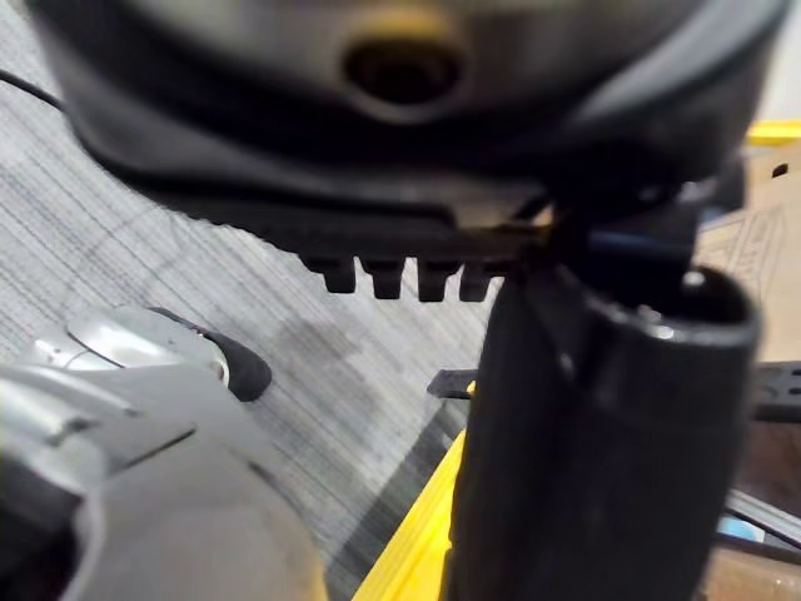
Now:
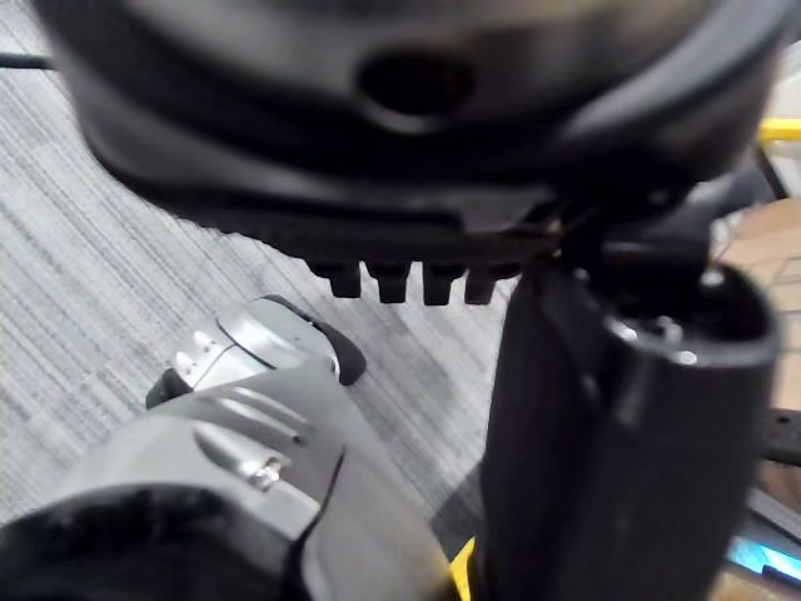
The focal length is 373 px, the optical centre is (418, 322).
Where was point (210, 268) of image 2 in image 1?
[75, 282]
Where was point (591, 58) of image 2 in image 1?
on the gripper
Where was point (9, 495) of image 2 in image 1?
out of view
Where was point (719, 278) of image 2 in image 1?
on the gripper
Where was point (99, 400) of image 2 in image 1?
out of view
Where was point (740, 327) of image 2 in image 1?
on the gripper
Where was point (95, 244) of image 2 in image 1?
out of view
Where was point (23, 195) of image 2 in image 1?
out of view
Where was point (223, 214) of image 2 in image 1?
on the gripper
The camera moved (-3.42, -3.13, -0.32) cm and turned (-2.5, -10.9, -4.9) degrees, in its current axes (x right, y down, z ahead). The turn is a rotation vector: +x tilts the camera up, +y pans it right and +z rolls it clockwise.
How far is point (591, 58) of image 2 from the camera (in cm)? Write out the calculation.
Same point in image 1: it moves with the camera, so can't triangulate
Depth ≈ 4.1 cm
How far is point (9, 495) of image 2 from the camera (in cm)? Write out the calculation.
Same point in image 1: out of view, so can't triangulate
Depth ≈ 51.1 cm
